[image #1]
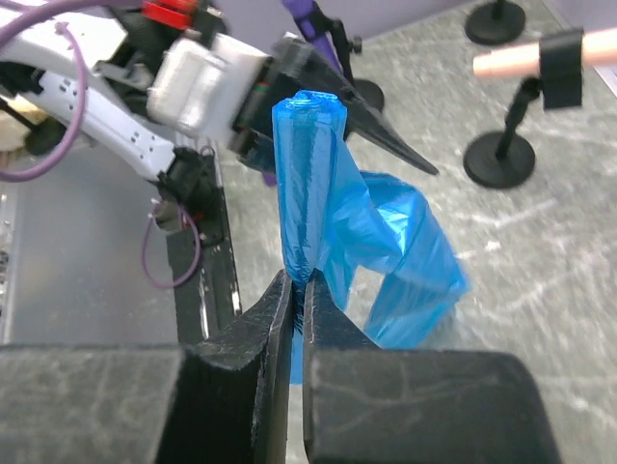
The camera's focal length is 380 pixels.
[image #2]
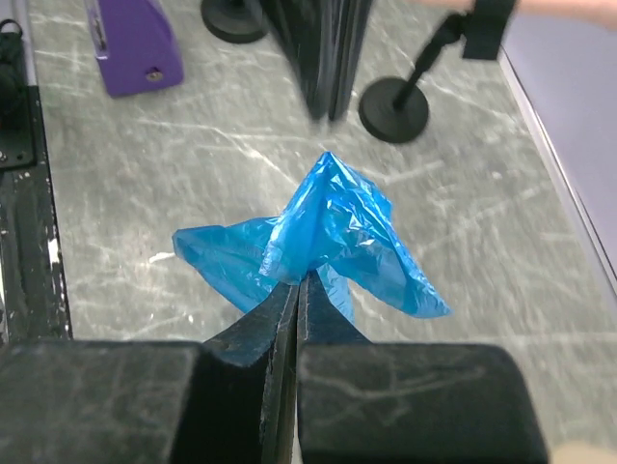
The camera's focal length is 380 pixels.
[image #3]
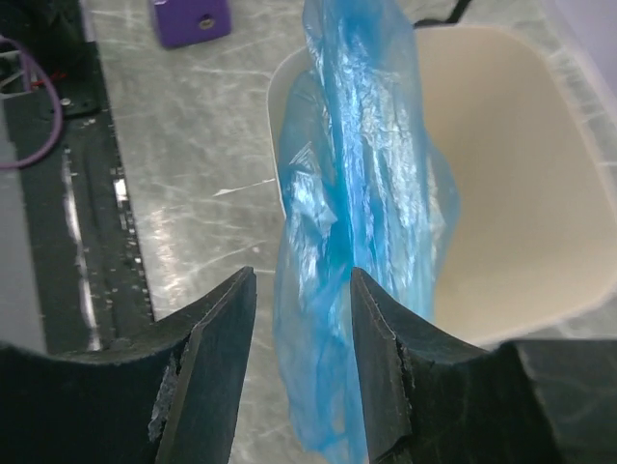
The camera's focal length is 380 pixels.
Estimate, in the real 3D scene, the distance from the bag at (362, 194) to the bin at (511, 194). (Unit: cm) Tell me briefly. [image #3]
It comes to 16.2cm.

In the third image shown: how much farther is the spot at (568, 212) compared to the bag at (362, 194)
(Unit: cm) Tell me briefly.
Something like 4.7cm.

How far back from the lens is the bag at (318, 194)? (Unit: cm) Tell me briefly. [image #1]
I'd say 11.8cm.

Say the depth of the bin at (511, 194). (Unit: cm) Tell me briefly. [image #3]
30.4cm.

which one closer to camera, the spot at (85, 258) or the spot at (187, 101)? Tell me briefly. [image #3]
Looks like the spot at (85, 258).

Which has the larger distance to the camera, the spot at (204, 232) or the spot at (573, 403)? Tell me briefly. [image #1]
The spot at (204, 232), I'd say.

